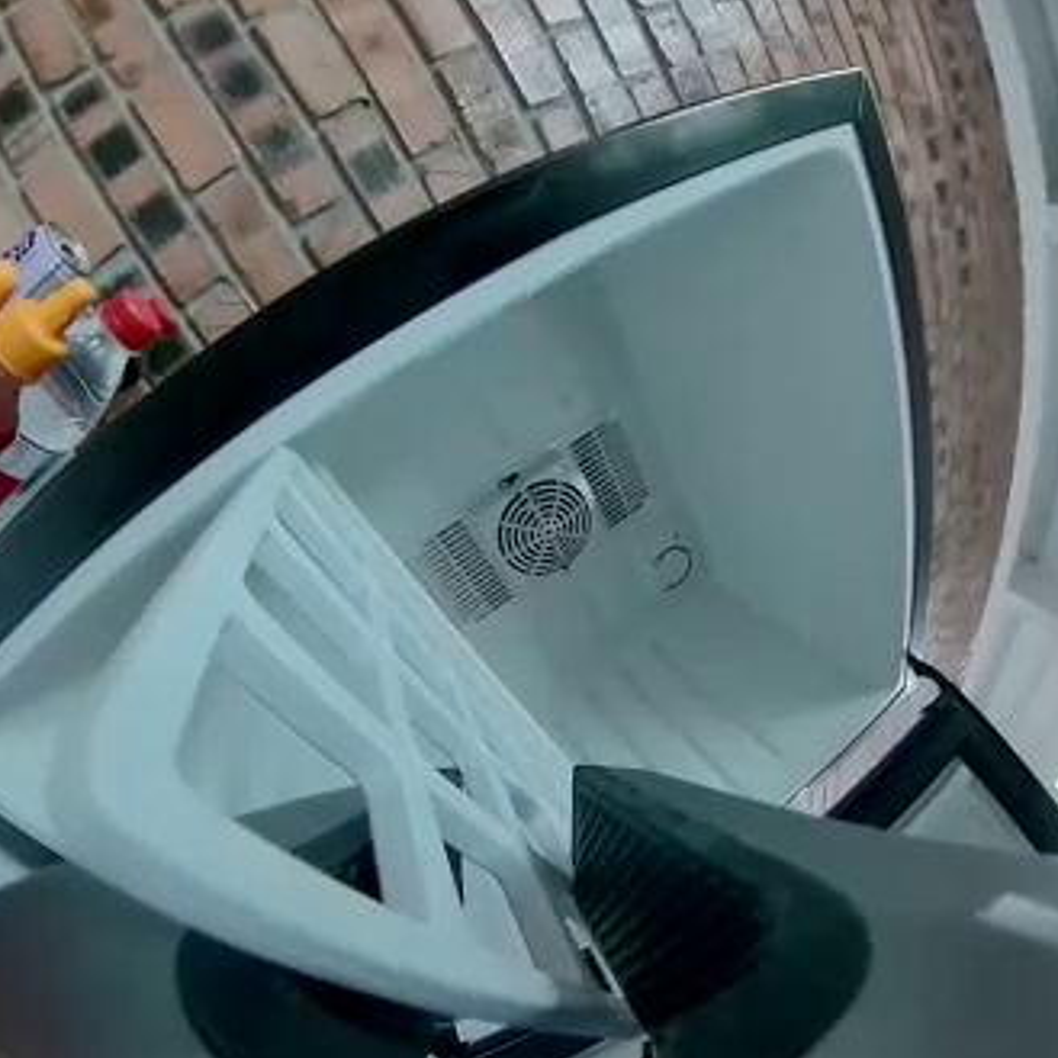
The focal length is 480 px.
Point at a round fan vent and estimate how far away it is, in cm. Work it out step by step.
Position in the image: (548, 525)
Opposite edges: (496, 527), (590, 527)
Apparent size = 590 − 496 = 94 px
Physical size ≈ 7.8 cm
Distance from the camera = focal length × physical size / apparent size = 480 × 7.8 / 94 = 39.8 cm
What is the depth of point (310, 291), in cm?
10.3
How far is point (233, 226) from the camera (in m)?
0.33
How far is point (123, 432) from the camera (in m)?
0.10
